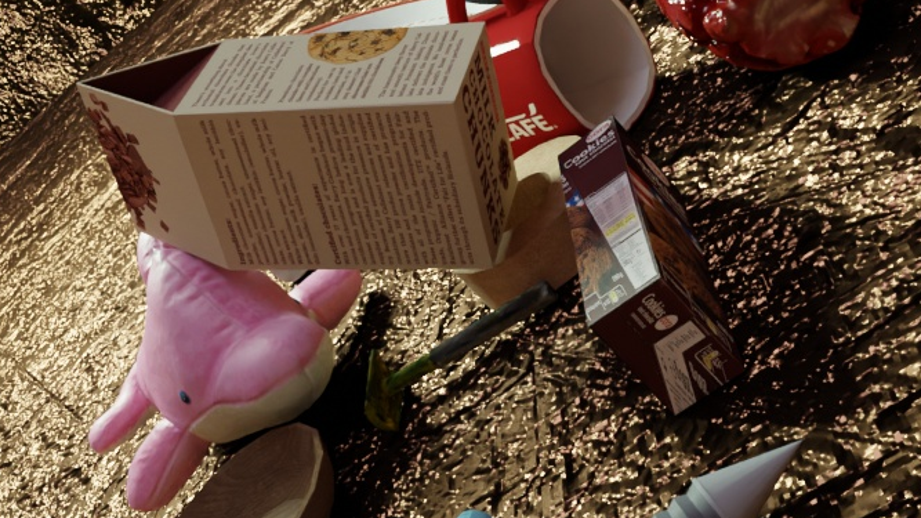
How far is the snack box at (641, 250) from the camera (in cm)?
51.7
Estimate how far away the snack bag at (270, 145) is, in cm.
62.9
